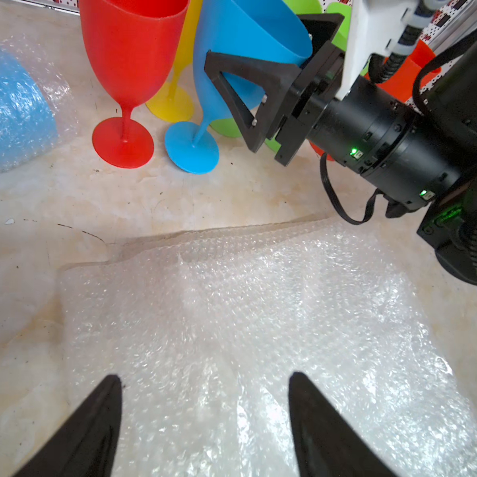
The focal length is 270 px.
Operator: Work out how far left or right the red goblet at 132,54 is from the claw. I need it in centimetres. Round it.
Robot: Left by 5 centimetres.
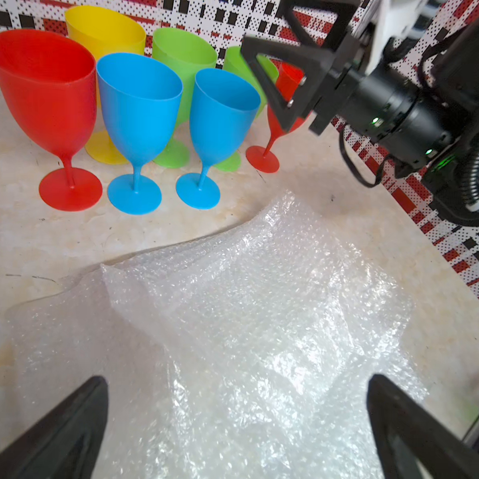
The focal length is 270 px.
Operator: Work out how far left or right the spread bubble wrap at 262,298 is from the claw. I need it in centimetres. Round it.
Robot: Right by 4 centimetres.
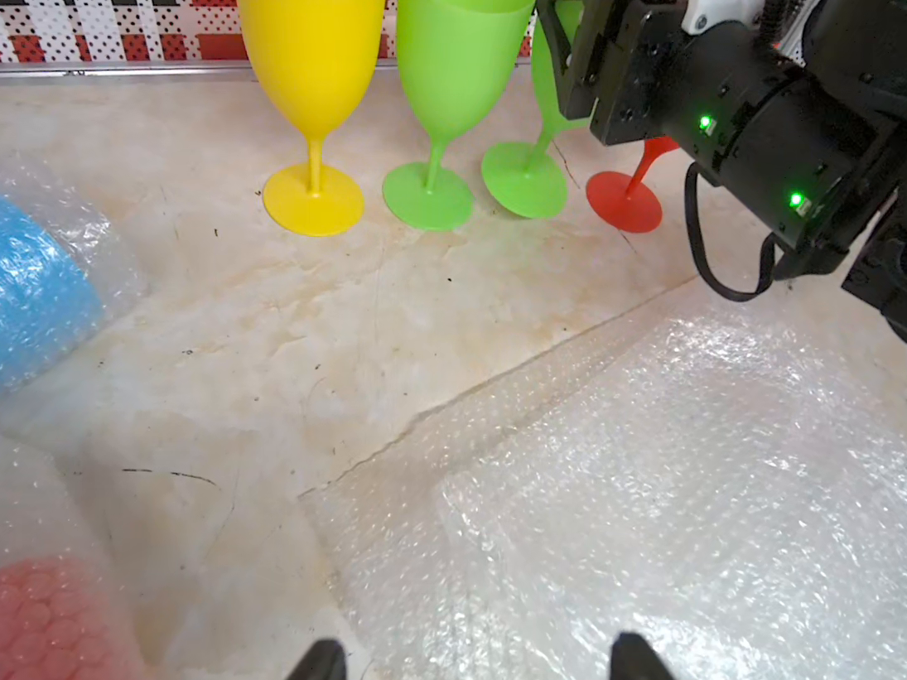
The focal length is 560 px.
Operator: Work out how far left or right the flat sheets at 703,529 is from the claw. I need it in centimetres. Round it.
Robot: Right by 14 centimetres.
